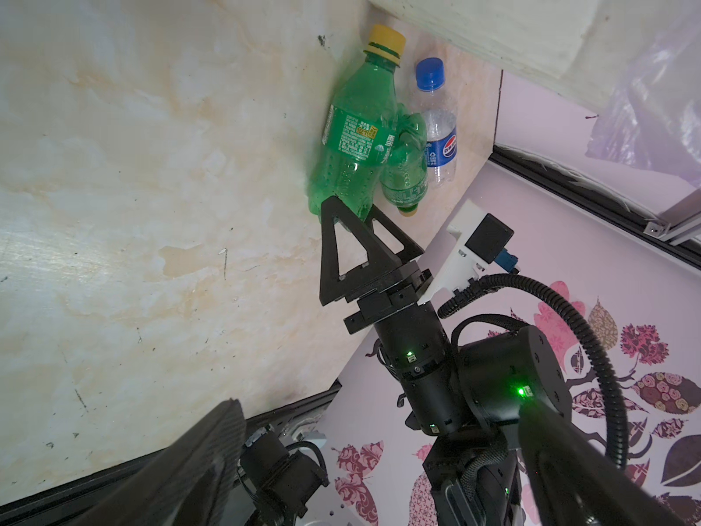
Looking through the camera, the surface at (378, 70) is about 23.3 cm away.
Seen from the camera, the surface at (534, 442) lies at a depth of 8.2 cm.
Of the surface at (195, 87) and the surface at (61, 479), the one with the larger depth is the surface at (61, 479).
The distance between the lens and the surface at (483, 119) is 55.3 cm.
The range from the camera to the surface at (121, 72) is 15.8 cm.
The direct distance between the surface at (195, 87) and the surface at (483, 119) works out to 54.4 cm.
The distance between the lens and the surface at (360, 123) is 23.6 cm.
